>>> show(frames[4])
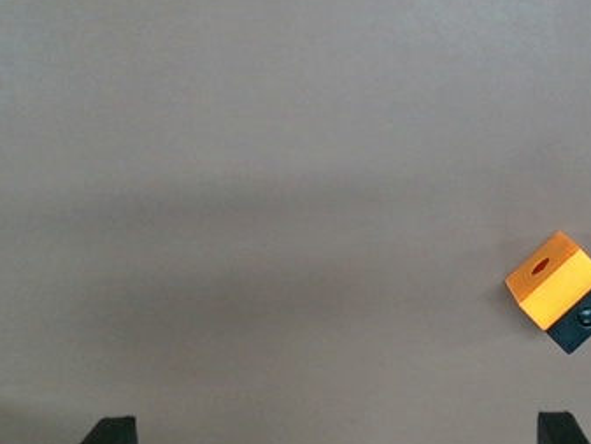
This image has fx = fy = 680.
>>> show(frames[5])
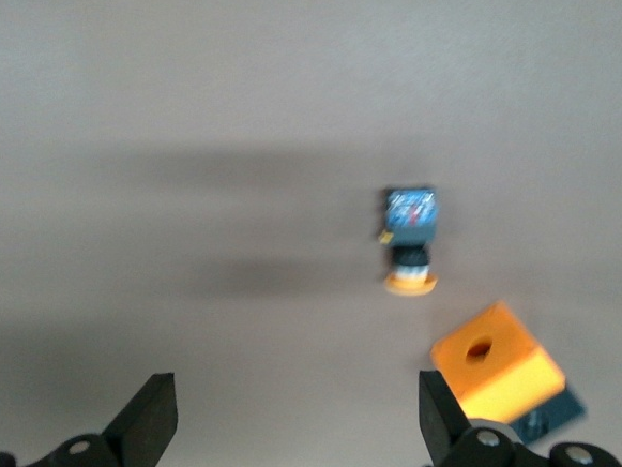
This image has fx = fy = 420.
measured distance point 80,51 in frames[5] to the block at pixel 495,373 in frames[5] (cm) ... 37.1
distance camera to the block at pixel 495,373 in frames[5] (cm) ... 28.0
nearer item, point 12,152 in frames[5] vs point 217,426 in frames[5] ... point 12,152 in frames[5]
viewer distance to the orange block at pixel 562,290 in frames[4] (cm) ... 55.1
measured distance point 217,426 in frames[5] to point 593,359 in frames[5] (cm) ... 34.2
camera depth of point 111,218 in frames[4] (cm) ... 67.3
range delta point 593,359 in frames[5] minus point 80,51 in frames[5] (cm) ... 4.6
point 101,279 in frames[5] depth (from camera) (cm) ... 35.4
